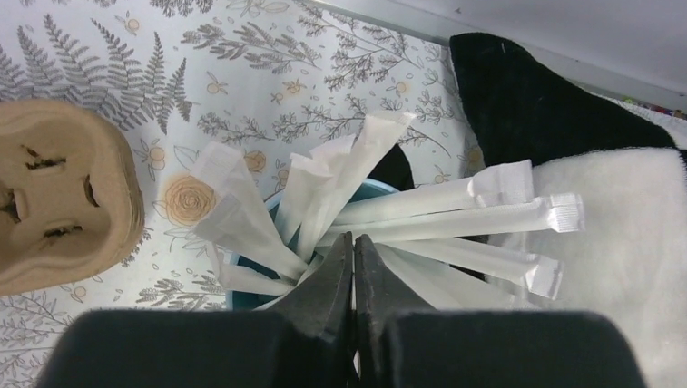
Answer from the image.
camera depth of pixel 208,273 (m): 0.312
less depth (pixel 556,104 vs the black-and-white checkered cushion at 604,245): black-and-white checkered cushion at 604,245
estimated 3D distance, pixel 556,104 to the black-and-white checkered cushion at 604,245 (m): 0.101
camera depth of pixel 647,341 (m): 0.214
the brown pulp carrier at 44,198 depth estimate (m): 0.258
camera distance pixel 489,81 minus pixel 353,379 (m): 0.212
